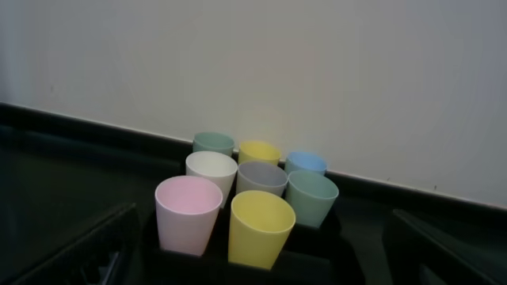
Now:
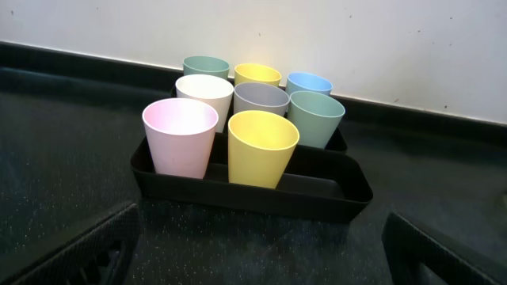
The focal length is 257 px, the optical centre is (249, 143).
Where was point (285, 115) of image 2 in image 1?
[283, 194]
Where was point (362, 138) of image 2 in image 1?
[357, 215]
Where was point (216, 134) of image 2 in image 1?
[219, 212]
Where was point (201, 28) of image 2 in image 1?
[211, 108]
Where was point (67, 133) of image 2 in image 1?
[81, 200]
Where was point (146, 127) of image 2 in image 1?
[157, 204]
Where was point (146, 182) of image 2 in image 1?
[150, 259]
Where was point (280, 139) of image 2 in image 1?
[277, 222]
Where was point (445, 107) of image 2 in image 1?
[435, 187]
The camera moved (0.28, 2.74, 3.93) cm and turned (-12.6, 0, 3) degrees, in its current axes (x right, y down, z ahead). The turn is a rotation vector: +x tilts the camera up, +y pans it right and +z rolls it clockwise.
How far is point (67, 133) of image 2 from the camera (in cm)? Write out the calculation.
In image 1: (81, 200)
Lens distortion: small
With the camera's turn undone = (81, 200) rotated by (12.6, 0, -3) degrees = (87, 151)
Shift in x = 87 − 67 = 20 px
Pixels from centre = 87 − 249 = -162 px
Depth = (focal length × move right − pixels from centre × move ahead) ÷ shift = (257 × 0.28 − (-162) × 3.93) ÷ 20 = (71.96 − (-636.66)) ÷ 20 = 708.62 ÷ 20 = 35.4 cm
